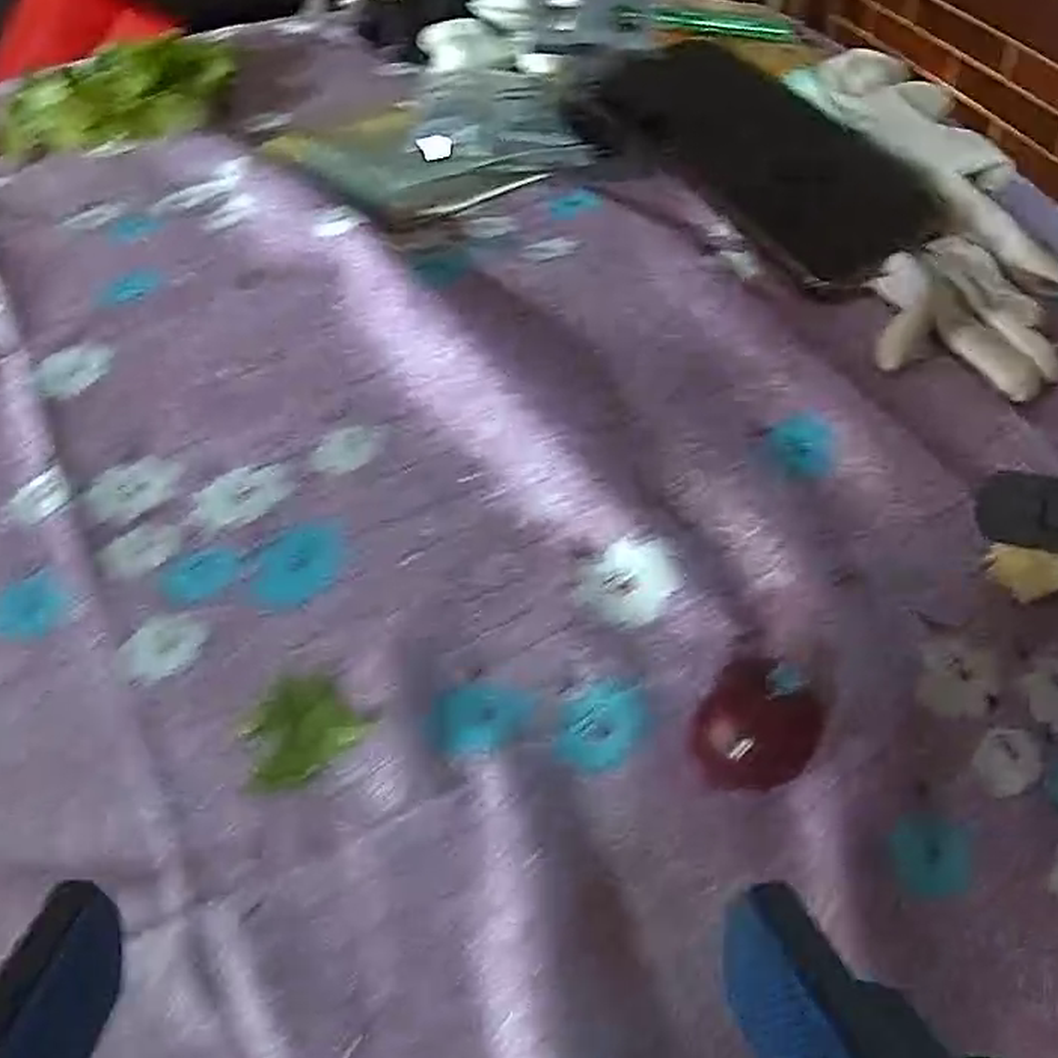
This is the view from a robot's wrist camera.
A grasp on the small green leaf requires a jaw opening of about 2.8cm.
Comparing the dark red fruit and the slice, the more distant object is the slice.
